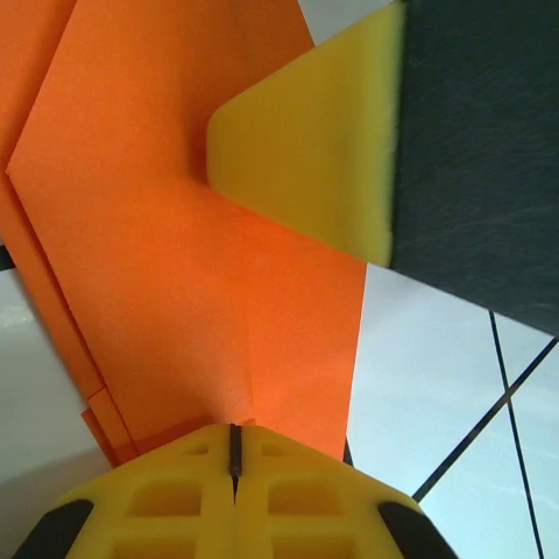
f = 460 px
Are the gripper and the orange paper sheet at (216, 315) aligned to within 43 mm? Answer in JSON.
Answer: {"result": true}
